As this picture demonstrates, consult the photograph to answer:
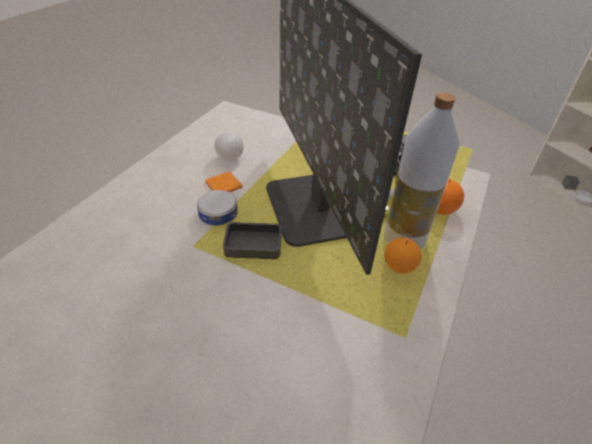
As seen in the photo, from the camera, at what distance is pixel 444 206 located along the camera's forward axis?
0.877 m

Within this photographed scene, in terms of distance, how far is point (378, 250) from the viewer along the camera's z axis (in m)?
0.834

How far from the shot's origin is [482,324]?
1709mm

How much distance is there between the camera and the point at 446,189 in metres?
0.873

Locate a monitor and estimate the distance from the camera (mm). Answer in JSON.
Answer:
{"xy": [340, 116], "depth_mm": 653}

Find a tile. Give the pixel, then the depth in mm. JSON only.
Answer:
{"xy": [224, 182], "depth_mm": 969}

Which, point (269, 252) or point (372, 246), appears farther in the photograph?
point (269, 252)

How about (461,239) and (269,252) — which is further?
(461,239)

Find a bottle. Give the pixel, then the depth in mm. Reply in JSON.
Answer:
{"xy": [423, 173], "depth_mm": 707}

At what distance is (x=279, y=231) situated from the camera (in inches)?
32.72

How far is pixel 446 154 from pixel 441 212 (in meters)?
0.241

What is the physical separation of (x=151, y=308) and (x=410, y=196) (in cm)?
49.7

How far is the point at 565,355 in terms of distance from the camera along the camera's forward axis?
5.316 feet

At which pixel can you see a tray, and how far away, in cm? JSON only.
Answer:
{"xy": [252, 240], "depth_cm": 83.9}

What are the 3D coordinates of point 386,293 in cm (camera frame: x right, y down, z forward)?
(16.4, 13.0, 75.5)

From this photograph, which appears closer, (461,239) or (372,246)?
(372,246)

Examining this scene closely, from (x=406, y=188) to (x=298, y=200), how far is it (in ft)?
0.872

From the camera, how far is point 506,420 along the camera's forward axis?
142.9 cm

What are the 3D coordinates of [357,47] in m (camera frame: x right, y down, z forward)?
(0.082, -0.233, 0.552)

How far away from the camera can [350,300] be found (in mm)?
741

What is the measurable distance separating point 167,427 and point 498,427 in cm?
126.6
